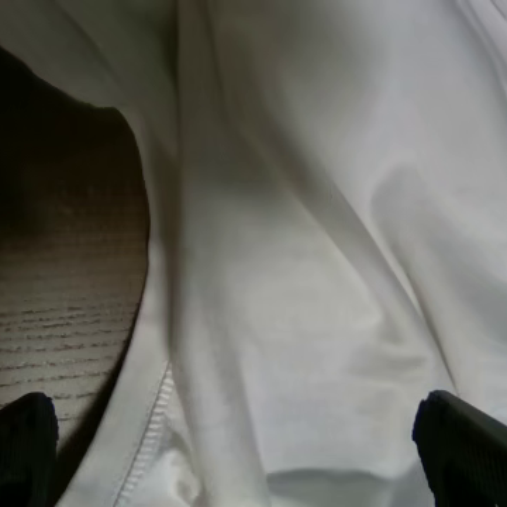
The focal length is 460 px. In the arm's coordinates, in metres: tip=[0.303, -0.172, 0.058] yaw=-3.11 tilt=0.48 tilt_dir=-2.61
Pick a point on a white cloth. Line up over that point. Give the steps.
White cloth: at (414, 155)
Where the gripper would land: (154, 313)
Error right in the picture ≈ 0.096 m
Error up in the picture ≈ 0.052 m
Picture right, in the arm's axes = (cos(yaw), sin(yaw)) = (cos(-3.11), sin(-3.11)) = (-1.000, -0.032)
Picture up, in the arm's axes = (-sin(yaw), cos(yaw)) = (0.032, -1.000)
Move = error right × picture right + error up × picture up = 0.096 × (-1.000, -0.032) + 0.052 × (0.032, -1.000) = (-0.094, -0.055) m
Goal = tip + move = (0.303, -0.172) + (-0.094, -0.055) = (0.209, -0.227) m
Length of the move = √((-0.094)² + (-0.055)²) = 0.109 m
Lined up already (within 0.02 m)? 0.109 ≥ 0.02, so no
